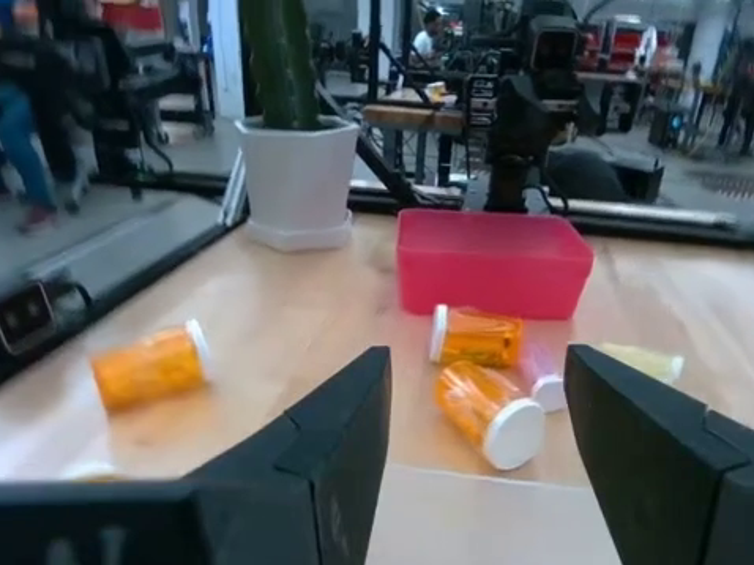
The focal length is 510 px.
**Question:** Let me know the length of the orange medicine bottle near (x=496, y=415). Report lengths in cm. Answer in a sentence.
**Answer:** The longest measurement of the orange medicine bottle near (x=496, y=415) is around 7.8 centimeters.

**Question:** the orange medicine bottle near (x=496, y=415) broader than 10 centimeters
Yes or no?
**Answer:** No.

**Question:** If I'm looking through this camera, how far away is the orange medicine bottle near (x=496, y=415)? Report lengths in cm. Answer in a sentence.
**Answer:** The distance between the camera and the orange medicine bottle near (x=496, y=415) comes out to 29.4 centimeters.

